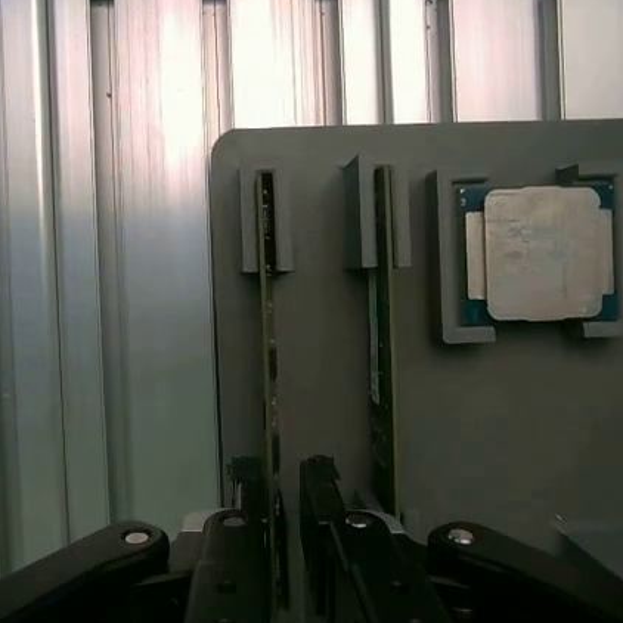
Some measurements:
Do you know how wide the processor chip is? In millimeters, please. Roughly is fine.
=> 43 millimeters
What distance separates the grey holder from the camera? In millimeters, please. Roughly is fine.
=> 200 millimeters
Please compute the straight-line distance between the ram at x=269, y=322 and the processor chip at x=535, y=256. In millimeters, please. Roughly is fine.
=> 88 millimeters
